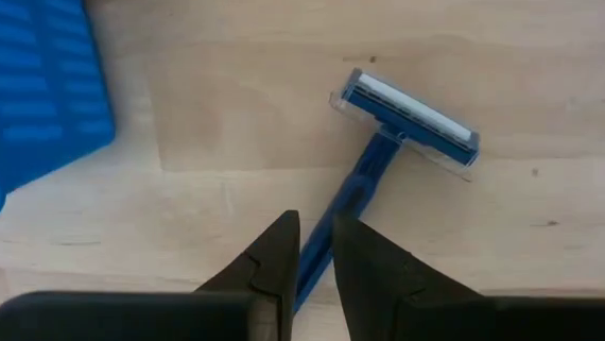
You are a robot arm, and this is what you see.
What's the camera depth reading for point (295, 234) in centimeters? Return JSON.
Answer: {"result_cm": 8.7}
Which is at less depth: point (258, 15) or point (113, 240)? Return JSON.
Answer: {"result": "point (258, 15)"}
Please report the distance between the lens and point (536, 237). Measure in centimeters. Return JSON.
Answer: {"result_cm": 10.8}
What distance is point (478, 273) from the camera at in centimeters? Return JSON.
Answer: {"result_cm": 11.4}
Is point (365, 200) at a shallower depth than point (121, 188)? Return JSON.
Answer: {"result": true}
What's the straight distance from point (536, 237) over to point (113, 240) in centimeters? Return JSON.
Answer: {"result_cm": 16.2}
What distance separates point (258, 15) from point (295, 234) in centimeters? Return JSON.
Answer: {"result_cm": 7.4}
